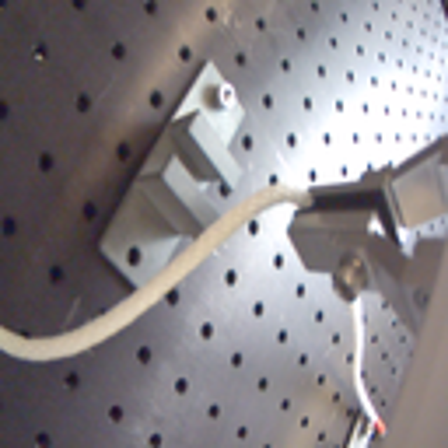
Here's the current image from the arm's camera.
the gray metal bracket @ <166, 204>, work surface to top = 1.1 in
